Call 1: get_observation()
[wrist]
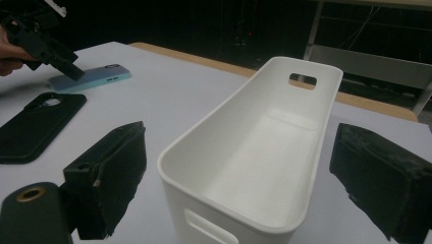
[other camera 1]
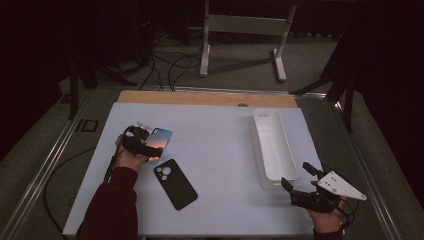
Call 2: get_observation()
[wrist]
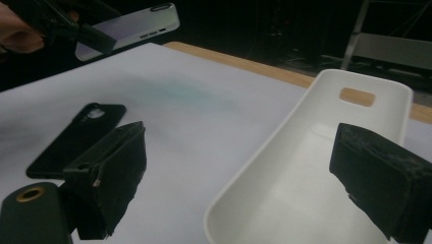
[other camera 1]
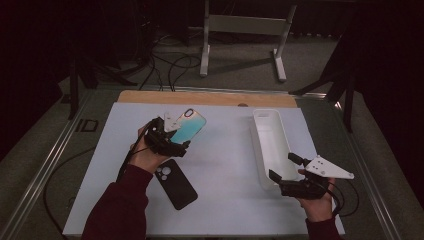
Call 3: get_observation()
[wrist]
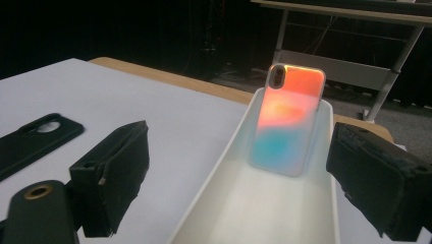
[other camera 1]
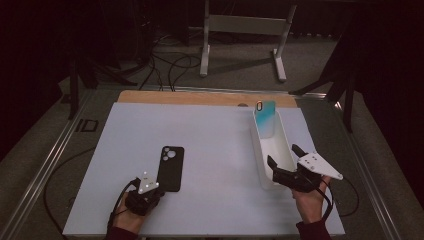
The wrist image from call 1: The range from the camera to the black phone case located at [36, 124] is 12.5 inches.
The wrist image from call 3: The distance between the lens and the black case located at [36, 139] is 12.6 inches.
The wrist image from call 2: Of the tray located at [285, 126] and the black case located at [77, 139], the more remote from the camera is the black case.
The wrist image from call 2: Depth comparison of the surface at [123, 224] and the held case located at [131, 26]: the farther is the held case located at [131, 26].
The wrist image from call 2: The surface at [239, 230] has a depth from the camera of 8.5 inches.
